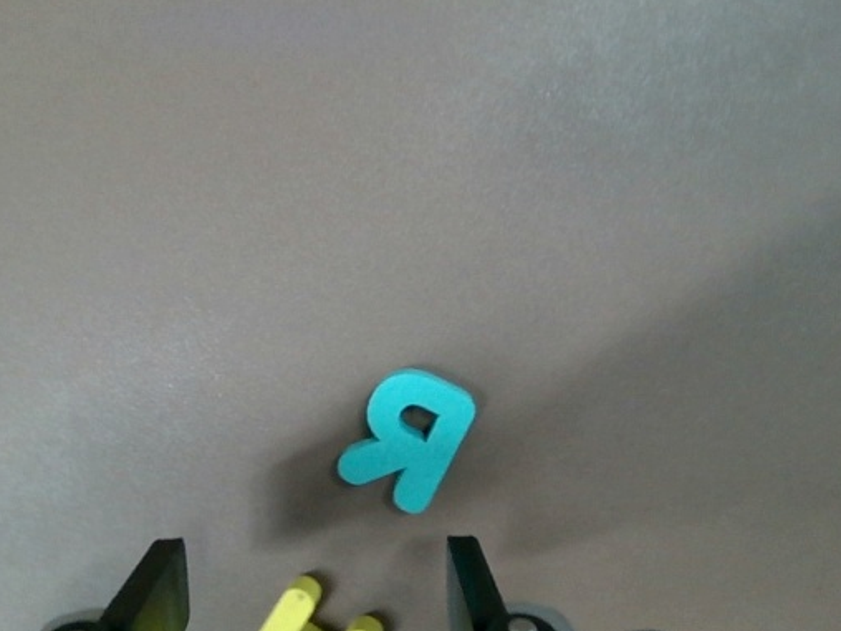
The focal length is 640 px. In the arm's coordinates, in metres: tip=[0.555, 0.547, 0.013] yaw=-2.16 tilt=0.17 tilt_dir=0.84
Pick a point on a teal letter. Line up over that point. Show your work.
Teal letter: pixel (408, 439)
Going straight down, the gripper lands at: (326, 539)
Offset right in the image ≈ 0.024 m
Offset up in the image ≈ 0.031 m
Image right, in the arm's axes = (cos(yaw), sin(yaw)) = (cos(-2.16), sin(-2.16)) = (-0.556, -0.831)
Image up, in the arm's axes = (-sin(yaw), cos(yaw)) = (0.831, -0.556)
Move = offset right × image right + offset up × image up = 0.024 × (-0.556, -0.831) + 0.031 × (0.831, -0.556) = (0.012, -0.037) m
Goal = tip + move = (0.555, 0.547) + (0.012, -0.037) = (0.567, 0.510) m
Distance to move = √(0.012² + (-0.037)²) = 0.039 m
Lined up to begin with (within 0.02 m)? 0.039 ≥ 0.02, so no
